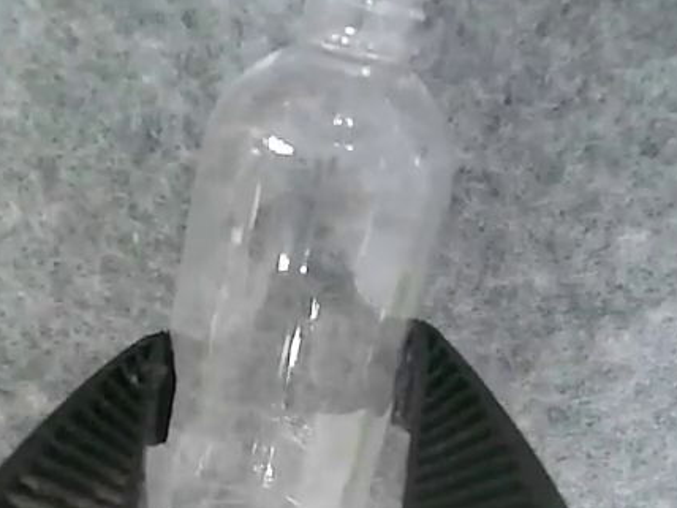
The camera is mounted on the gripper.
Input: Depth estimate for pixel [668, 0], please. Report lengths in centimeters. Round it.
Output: 14 cm, roughly.
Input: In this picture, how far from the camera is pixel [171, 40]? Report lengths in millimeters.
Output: About 127 mm from the camera.
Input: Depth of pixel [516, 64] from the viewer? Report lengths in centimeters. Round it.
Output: I'd say 14 cm.
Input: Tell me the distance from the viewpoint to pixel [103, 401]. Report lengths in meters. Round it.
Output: Around 0.11 m.
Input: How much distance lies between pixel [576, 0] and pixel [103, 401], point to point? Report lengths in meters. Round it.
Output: My estimate is 0.11 m.
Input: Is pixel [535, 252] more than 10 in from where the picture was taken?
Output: No
